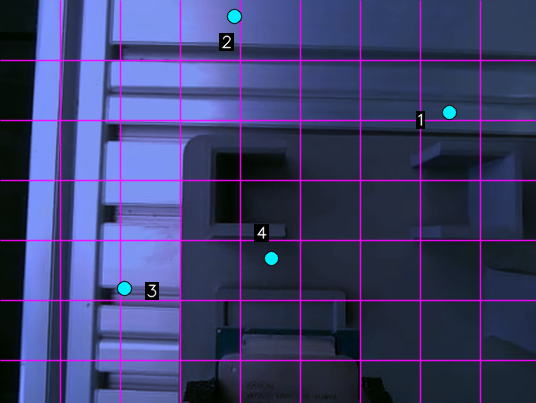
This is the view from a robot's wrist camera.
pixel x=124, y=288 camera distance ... 24.5 centimeters
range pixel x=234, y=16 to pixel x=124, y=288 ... 14.4 centimeters
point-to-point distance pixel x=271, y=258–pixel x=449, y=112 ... 11.2 centimeters
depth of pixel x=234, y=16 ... 25.1 centimeters
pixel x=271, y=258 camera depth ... 23.8 centimeters
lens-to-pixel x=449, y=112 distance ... 24.9 centimeters
